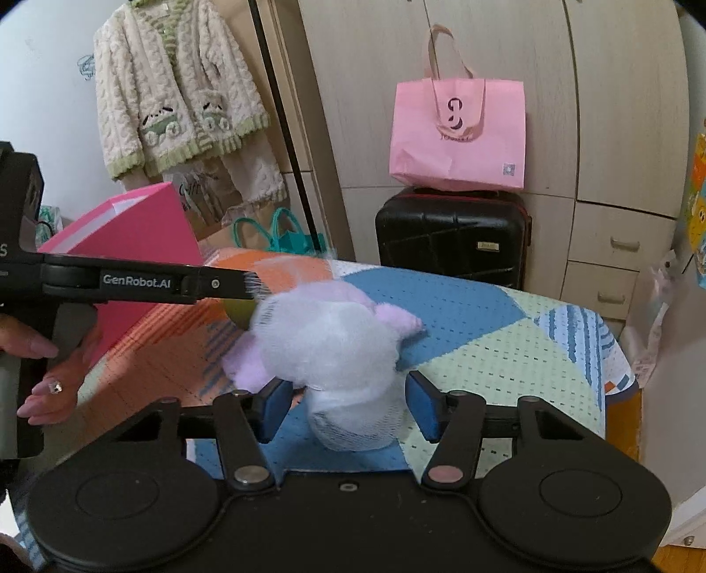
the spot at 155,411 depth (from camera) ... 77 millimeters
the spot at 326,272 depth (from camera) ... 304 millimeters
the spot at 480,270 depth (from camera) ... 691 millimeters
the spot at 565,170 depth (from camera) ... 651 millimeters
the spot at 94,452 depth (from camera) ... 51 millimeters
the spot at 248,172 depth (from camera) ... 1126 millimeters
